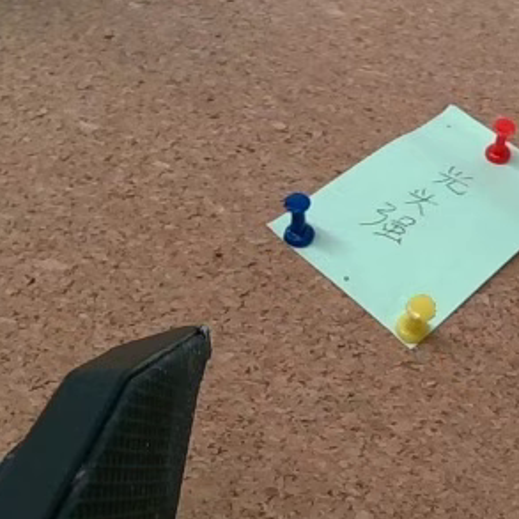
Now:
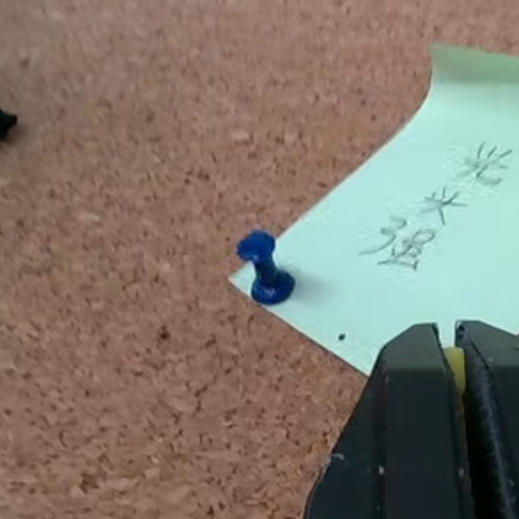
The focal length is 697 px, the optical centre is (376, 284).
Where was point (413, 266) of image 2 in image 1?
[398, 240]
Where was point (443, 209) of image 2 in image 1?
[422, 204]
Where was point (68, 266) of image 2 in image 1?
[146, 197]
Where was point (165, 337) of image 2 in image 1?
[219, 256]
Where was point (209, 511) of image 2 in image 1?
[247, 370]
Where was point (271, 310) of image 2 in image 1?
[296, 251]
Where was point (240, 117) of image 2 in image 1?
[279, 112]
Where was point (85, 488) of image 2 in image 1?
hidden
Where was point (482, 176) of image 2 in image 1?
[451, 187]
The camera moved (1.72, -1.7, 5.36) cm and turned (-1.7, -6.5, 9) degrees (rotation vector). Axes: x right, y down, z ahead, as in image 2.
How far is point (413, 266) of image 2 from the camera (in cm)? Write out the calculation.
In image 1: (398, 240)
Lens distortion: small
Without the rotation = (398, 240) rotated by (1.7, 6.5, -9) degrees = (469, 210)
Disparity in x = 469 − 413 = 56 px
Pixels from centre = 469 − 376 = 93 px
Depth = (focal length × move right − pixels from centre × move ahead) ÷ disparity = (697 × 1.72 − 93 × 5.36) ÷ 56 = (1198.84 − 498.48) ÷ 56 = 700.36 ÷ 56 = 12.5 cm
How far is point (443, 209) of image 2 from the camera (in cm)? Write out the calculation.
In image 1: (422, 204)
Lens distortion: small
Without the rotation = (422, 204) rotated by (1.7, 6.5, -9) degrees = (487, 169)
Disparity in x = 487 − 443 = 44 px
Pixels from centre = 487 − 376 = 111 px
Depth = (focal length × move right − pixels from centre × move ahead) ÷ disparity = (697 × 1.72 − 111 × 5.36) ÷ 44 = (1198.84 − 594.96) ÷ 44 = 603.88 ÷ 44 = 13.7 cm
